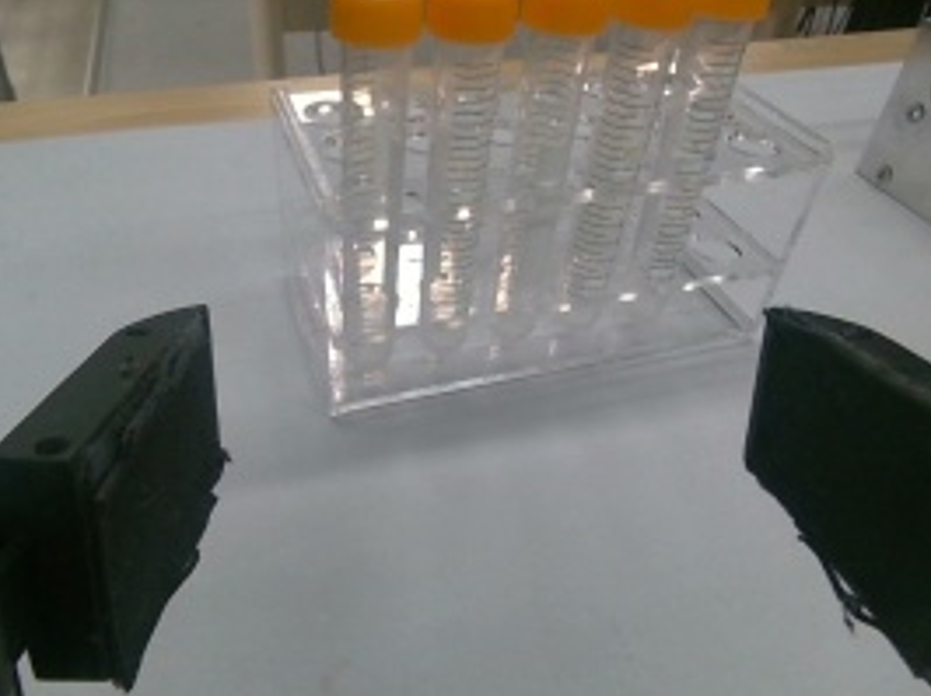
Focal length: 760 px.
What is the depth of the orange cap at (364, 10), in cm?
16.7
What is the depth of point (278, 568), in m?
0.192
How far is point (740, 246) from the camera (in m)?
0.255
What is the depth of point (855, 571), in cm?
8.2
